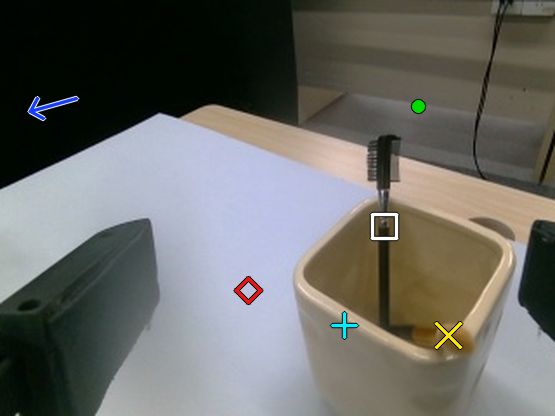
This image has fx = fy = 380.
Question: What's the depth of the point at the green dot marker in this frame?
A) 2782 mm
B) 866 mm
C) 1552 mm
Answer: C

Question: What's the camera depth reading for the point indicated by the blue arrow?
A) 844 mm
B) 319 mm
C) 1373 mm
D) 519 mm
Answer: A

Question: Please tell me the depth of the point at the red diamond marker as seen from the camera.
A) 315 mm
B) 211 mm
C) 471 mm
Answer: A

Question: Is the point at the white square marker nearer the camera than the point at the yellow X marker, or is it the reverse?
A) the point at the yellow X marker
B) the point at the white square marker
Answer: A

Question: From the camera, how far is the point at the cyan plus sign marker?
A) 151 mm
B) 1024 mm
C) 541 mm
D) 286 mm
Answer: A

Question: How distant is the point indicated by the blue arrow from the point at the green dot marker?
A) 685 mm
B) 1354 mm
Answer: B

